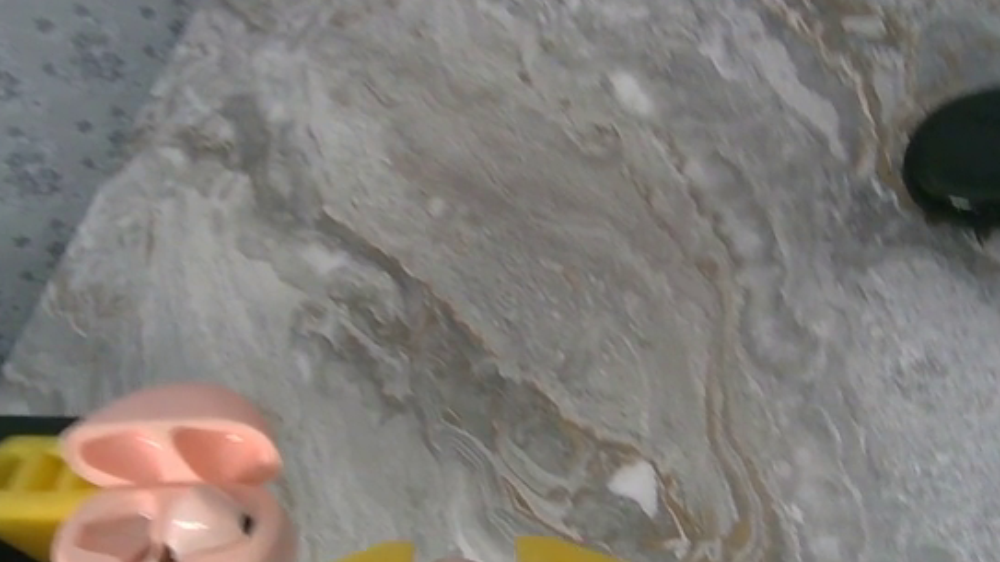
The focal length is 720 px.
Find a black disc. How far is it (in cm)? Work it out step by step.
Position in the image: (982, 152)
Edges: (972, 93), (972, 227)
Span in the image = 227 - 93 = 134 px
Real span ≈ 4.6 cm
Distance = focal length * real span / span in the image = 720 * 4.6 / 134 = 24.7 cm
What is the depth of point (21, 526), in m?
0.162
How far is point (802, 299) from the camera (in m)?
0.267
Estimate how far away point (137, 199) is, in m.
0.565
